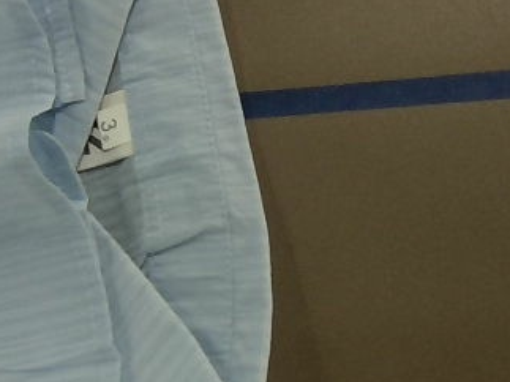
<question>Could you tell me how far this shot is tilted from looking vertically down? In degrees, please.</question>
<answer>12 degrees</answer>
